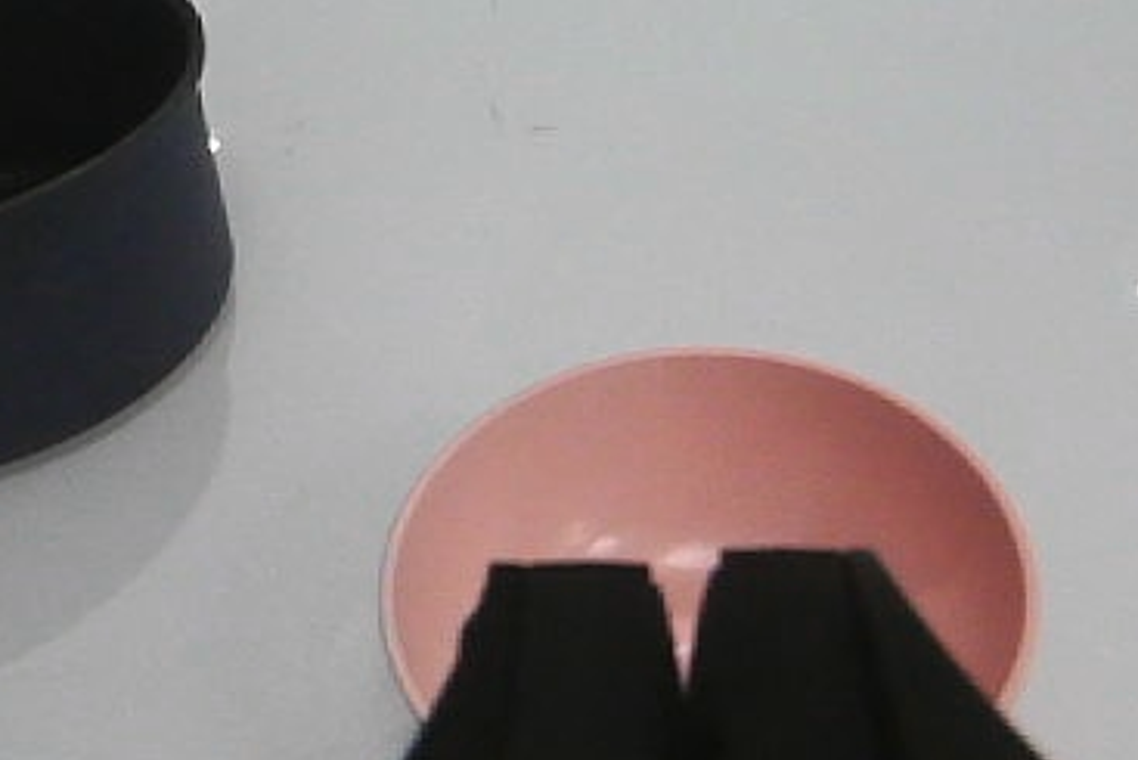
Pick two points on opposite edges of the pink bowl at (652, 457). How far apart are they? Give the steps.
True size ≈ 13.3 cm
Edge pixels: (390, 534), (1020, 524)
Apparent size = sqrt((1020 - 390)^2 + (534 - 524)^2) = 630 px
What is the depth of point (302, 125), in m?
0.561
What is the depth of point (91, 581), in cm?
38.8
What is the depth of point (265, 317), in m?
0.470
